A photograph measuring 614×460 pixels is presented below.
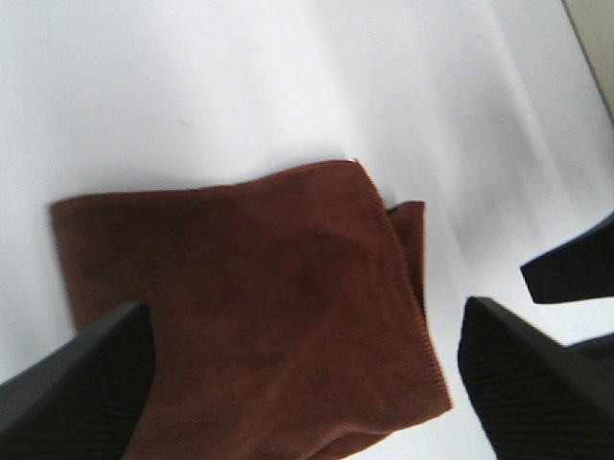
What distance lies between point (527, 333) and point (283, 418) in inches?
6.96

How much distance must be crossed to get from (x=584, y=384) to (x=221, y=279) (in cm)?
18.6

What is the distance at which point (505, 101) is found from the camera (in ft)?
1.157

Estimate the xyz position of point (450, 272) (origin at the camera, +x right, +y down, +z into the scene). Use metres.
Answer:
(0.093, 0.041, 0.305)

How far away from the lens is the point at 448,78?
333 millimetres

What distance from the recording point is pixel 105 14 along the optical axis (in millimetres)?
243

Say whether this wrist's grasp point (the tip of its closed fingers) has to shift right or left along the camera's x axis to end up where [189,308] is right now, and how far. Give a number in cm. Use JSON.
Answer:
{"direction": "left", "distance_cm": 5.7}

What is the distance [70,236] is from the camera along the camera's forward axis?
0.215 metres

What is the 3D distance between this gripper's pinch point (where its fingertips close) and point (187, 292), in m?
0.128

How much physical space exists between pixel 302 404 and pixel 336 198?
0.111 metres

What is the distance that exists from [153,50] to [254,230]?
0.108 metres

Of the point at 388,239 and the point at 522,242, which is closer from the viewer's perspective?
the point at 388,239

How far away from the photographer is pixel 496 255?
1.065 ft

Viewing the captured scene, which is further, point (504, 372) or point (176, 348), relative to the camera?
point (176, 348)

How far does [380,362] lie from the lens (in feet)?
0.852

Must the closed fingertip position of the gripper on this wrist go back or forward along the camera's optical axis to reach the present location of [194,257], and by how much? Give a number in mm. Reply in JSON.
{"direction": "forward", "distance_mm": 118}

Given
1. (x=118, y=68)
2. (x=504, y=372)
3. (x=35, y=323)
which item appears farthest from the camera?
(x=118, y=68)

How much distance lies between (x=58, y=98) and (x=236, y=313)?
13.5 centimetres

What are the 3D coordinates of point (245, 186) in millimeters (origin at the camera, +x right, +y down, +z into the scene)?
(-33, -12, 256)

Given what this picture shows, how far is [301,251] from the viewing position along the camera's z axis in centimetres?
25.9

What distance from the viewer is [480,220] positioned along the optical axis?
323mm

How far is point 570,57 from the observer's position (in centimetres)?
39.3

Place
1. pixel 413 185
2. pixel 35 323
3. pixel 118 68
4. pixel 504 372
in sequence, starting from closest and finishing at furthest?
pixel 504 372
pixel 35 323
pixel 118 68
pixel 413 185

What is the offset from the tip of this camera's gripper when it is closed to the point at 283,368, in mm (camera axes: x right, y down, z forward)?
(-11, 51, 124)

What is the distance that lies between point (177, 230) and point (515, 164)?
0.246m

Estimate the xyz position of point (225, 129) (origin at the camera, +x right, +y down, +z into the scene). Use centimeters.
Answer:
(-4.3, -4.3, 25.9)

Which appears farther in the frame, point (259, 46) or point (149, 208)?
point (259, 46)
